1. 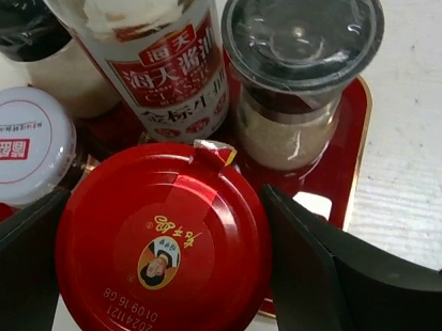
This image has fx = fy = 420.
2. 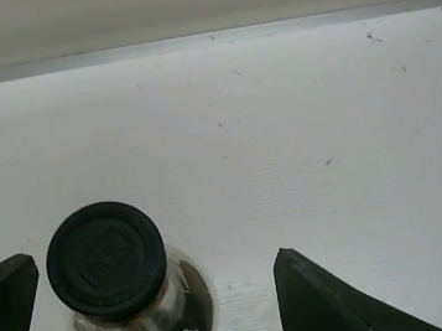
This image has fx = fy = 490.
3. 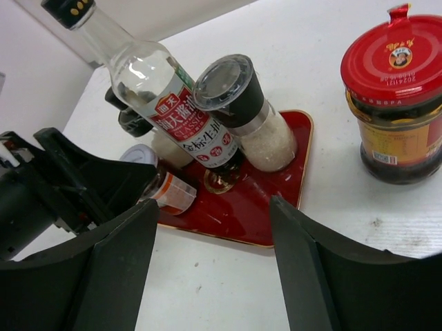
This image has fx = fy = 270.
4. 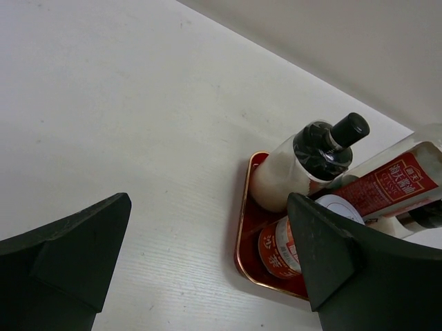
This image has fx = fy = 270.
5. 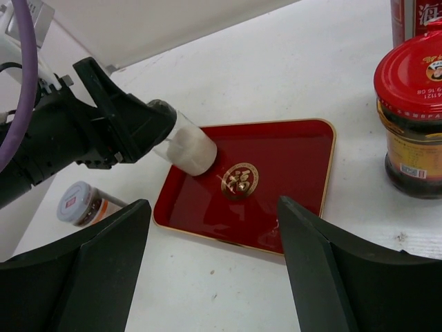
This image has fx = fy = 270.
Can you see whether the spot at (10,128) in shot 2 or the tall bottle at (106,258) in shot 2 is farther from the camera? The spot at (10,128) in shot 2 sits farther back.
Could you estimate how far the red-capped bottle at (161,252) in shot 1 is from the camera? About 0.111 metres from the camera.
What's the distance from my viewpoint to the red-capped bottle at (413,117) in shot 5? Maybe 0.161 metres.
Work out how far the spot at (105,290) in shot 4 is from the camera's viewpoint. Roughly 0.120 metres from the viewpoint.
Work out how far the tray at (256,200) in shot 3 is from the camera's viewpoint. I'd say 0.320 metres.
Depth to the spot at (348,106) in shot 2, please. Around 0.446 metres.
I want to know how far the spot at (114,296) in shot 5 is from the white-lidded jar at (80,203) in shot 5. ~0.311 metres
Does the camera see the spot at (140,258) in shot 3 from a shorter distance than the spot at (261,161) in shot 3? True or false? true
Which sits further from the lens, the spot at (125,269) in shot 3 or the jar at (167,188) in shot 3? The jar at (167,188) in shot 3 is further away.
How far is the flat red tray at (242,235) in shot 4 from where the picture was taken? I'd estimate 0.295 metres.
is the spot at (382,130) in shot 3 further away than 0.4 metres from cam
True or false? false
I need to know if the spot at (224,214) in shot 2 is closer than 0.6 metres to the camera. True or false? true
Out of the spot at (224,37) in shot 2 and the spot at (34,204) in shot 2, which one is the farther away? That would be the spot at (224,37) in shot 2.
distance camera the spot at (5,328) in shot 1 0.087 metres from the camera.
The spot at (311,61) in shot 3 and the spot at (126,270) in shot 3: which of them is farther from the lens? The more distant is the spot at (311,61) in shot 3.
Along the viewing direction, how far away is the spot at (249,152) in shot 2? It's roughly 0.421 metres from the lens.
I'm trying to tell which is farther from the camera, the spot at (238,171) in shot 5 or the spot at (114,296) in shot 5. The spot at (238,171) in shot 5 sits farther back.
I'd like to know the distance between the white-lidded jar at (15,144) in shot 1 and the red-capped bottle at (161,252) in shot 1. My estimate is 0.131 metres.
